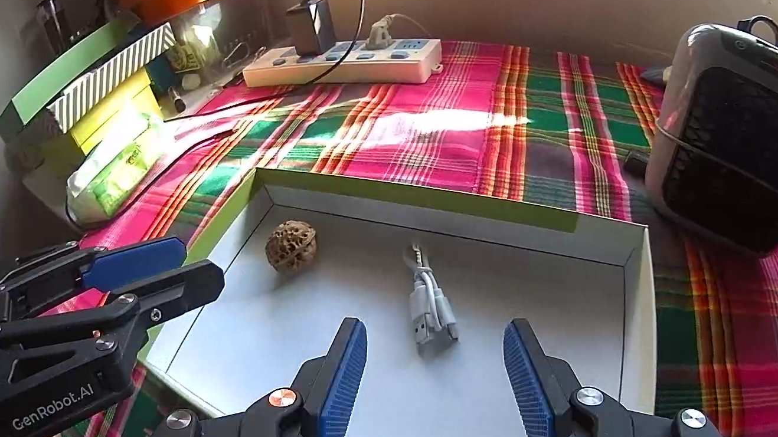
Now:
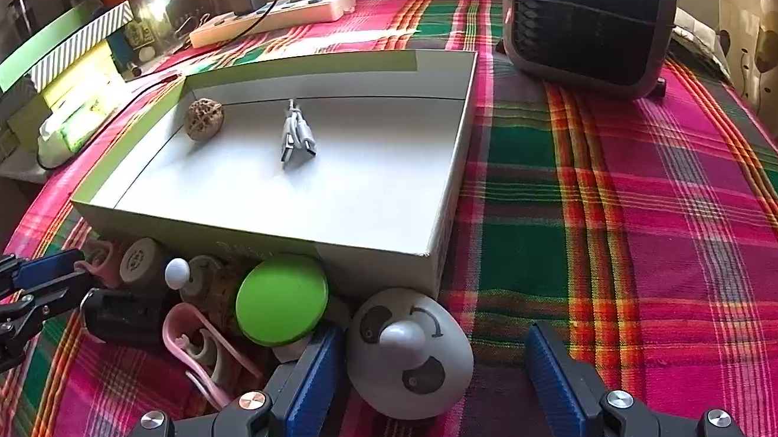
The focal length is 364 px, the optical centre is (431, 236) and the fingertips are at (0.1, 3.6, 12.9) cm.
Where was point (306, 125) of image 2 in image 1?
[445, 299]
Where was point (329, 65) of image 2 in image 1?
[457, 203]
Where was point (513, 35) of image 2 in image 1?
[665, 179]
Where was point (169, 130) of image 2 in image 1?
[239, 239]
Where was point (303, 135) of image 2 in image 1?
[444, 317]
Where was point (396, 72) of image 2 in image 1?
[545, 229]
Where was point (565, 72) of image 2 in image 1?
[708, 231]
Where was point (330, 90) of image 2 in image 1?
[456, 229]
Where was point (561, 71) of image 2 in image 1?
[705, 229]
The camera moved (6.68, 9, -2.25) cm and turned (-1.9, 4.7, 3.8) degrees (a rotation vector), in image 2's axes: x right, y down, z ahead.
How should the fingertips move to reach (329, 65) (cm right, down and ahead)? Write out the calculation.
Match in image 1: (457, 203)
Lens distortion: too large to triangulate
Depth ≈ 21.5 cm
Right of the camera ≈ -6.7 cm
Down from the camera ≈ -11.3 cm
Offset = (right, down, depth) - fingertips = (-6.7, -11.3, 21.5) - (0.1, 3.6, 12.9) = (-6.8, -14.9, 8.6) cm
Would the fingertips close on that exact spot? no
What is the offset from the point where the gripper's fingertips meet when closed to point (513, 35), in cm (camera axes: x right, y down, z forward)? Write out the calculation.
Match in image 1: (665, 179)
Lens distortion: too large to triangulate
Depth ≈ 21.8 cm
Right of the camera ≈ 5.6 cm
Down from the camera ≈ -13.9 cm
Offset = (right, down, depth) - fingertips = (5.6, -13.9, 21.8) - (0.1, 3.6, 12.9) = (5.5, -17.5, 8.9) cm
Would the fingertips close on that exact spot? no
